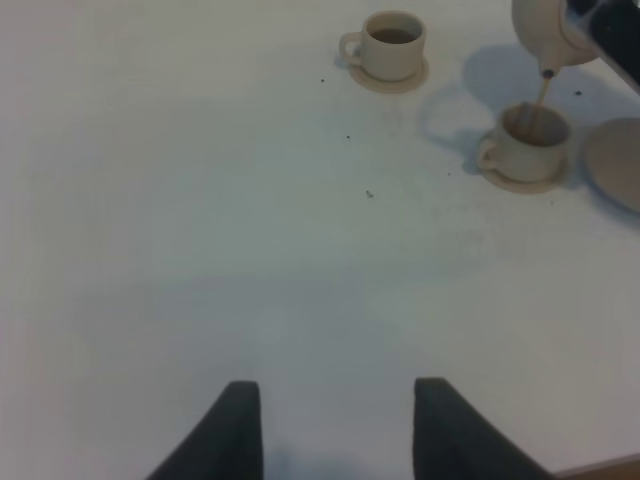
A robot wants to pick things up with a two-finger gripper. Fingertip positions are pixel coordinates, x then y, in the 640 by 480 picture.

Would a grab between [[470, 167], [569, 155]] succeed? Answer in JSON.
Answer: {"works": true}

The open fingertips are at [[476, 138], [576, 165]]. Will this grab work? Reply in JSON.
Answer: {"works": true}

